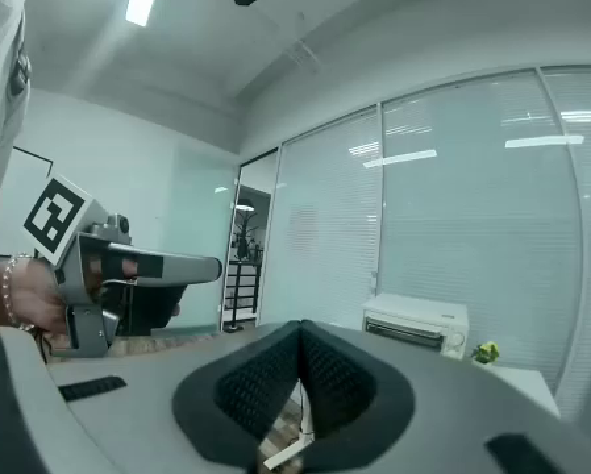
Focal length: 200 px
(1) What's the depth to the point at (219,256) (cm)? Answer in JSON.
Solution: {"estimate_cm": 234.5}
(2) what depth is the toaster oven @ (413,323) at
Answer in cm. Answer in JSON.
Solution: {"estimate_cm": 60.1}
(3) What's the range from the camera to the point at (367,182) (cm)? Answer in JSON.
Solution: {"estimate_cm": 118.8}
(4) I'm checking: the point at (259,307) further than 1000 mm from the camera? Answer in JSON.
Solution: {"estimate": true}
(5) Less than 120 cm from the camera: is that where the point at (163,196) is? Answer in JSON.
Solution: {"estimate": false}
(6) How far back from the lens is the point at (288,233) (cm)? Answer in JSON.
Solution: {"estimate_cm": 163.8}
